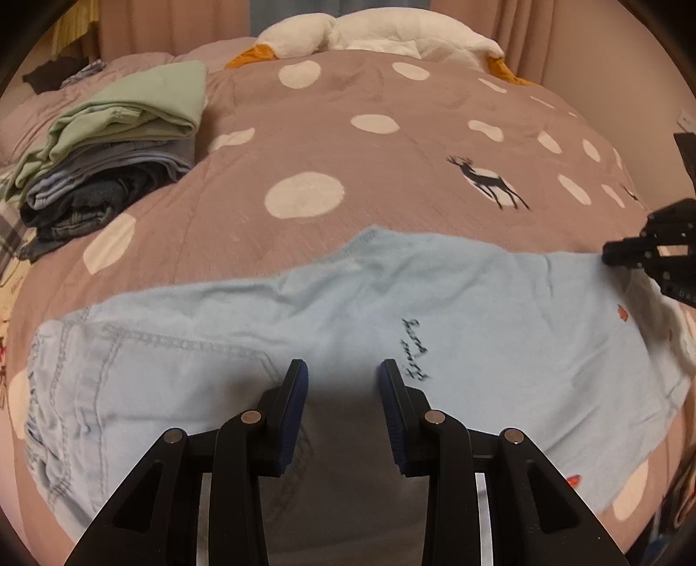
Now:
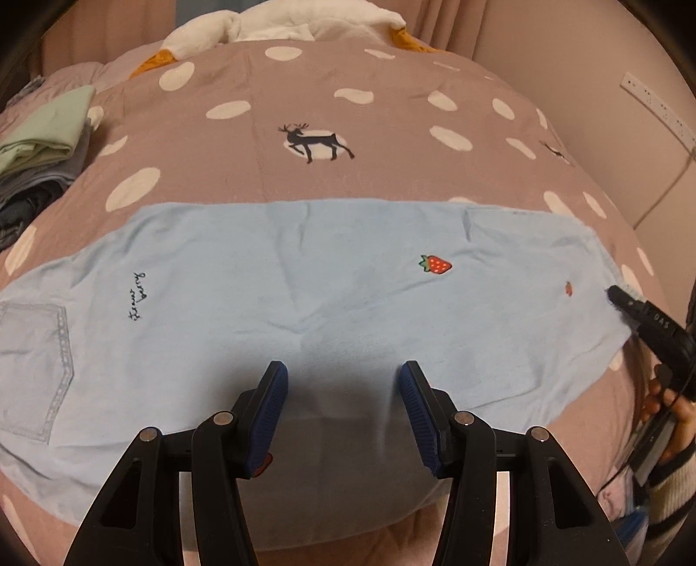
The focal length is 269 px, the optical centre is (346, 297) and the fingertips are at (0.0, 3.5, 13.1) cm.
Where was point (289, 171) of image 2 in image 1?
[490, 214]
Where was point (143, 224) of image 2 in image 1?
[410, 259]
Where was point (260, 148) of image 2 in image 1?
[444, 178]
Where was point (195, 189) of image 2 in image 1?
[405, 214]
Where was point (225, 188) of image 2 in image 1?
[441, 221]
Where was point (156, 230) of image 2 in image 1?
[427, 269]
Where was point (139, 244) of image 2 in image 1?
[404, 283]
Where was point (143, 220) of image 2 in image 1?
[408, 253]
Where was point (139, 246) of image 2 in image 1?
[405, 285]
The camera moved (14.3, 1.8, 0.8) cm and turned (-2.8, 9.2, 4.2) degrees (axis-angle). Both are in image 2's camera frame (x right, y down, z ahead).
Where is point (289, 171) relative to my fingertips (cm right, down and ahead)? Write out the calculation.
Same point in image 1: (490, 214)
Lens distortion: too large to triangulate
Estimated depth ≈ 21.8 cm
Right of the camera ≈ -5.2 cm
Down from the camera ≈ -11.3 cm
From the fingertips = (right, down, depth) - fingertips = (-5.2, -11.3, 21.8) - (0.0, 3.5, 13.1) = (-5.2, -14.8, 8.7) cm
Between the fingers? no
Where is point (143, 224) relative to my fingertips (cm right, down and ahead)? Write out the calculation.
Same point in image 1: (410, 259)
Lens distortion: too large to triangulate
Estimated depth ≈ 14.1 cm
Right of the camera ≈ -14.0 cm
Down from the camera ≈ -5.0 cm
From the fingertips = (right, down, depth) - fingertips = (-14.0, -5.0, 14.1) - (0.0, 3.5, 13.1) = (-14.0, -8.5, 1.0) cm
Between the fingers? no
